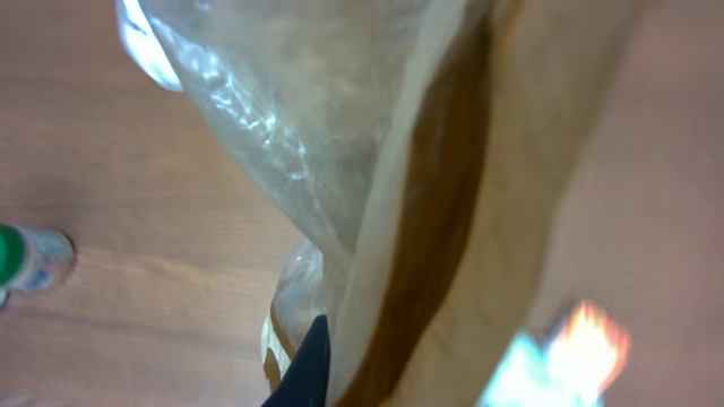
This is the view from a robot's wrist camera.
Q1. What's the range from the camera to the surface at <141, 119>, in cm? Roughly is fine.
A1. 45

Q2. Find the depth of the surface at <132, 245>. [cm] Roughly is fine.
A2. 42

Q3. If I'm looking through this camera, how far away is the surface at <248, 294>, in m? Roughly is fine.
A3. 0.40

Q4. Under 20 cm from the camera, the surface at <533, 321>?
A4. no

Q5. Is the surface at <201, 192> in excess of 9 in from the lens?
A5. yes

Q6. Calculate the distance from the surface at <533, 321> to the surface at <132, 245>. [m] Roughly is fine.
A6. 0.45

